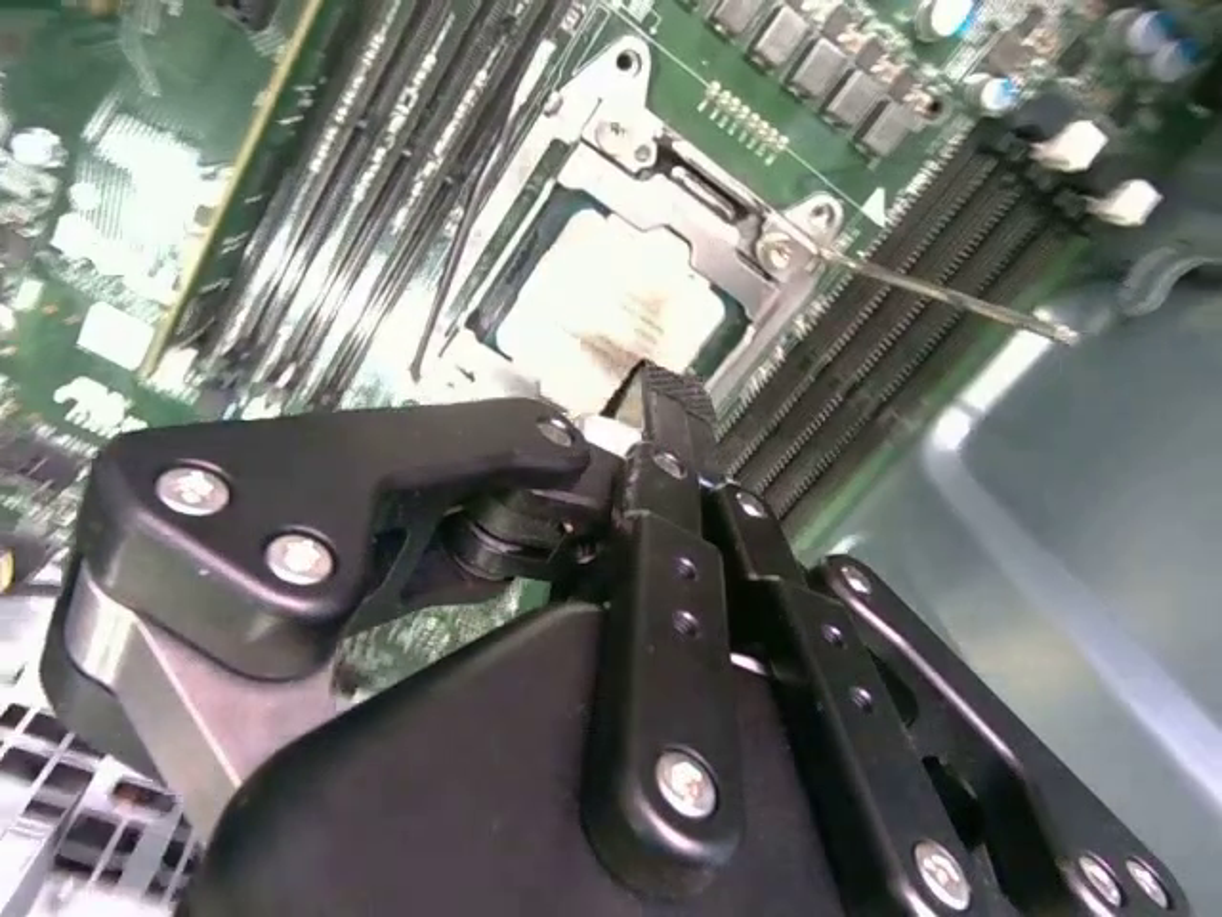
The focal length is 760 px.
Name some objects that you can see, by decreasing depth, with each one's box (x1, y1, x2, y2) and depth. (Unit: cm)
1. black memory slot: [775, 214, 1067, 535], 20.2 cm
2. black memory slot: [737, 174, 1022, 493], 19.8 cm
3. black memory slot: [720, 138, 997, 474], 17.4 cm
4. cylindrical capacitor: [966, 73, 1020, 117], 16.1 cm
5. cylindrical capacitor: [1148, 40, 1199, 84], 16.1 cm
6. cylindrical capacitor: [10, 128, 67, 168], 15.7 cm

